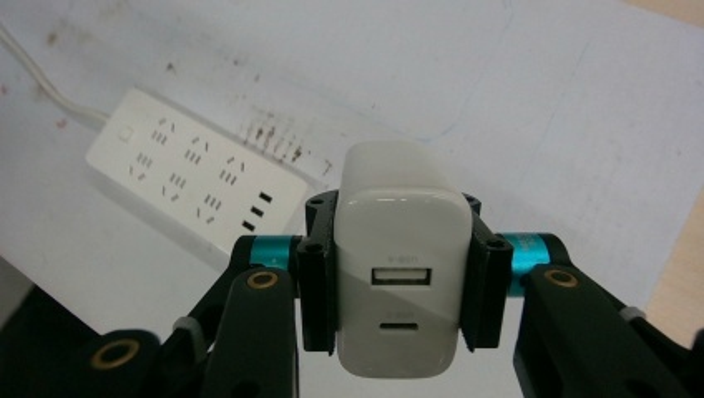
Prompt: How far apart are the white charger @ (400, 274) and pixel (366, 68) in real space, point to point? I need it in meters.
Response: Roughly 0.30 m

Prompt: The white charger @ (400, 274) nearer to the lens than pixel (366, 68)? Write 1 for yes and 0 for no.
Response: 1

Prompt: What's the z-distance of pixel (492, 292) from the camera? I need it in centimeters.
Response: Roughly 8 cm

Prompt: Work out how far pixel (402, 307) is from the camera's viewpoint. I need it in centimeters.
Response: Roughly 9 cm

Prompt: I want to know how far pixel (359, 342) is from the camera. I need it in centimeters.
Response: Roughly 9 cm

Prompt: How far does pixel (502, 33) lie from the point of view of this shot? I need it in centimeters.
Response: Roughly 33 cm

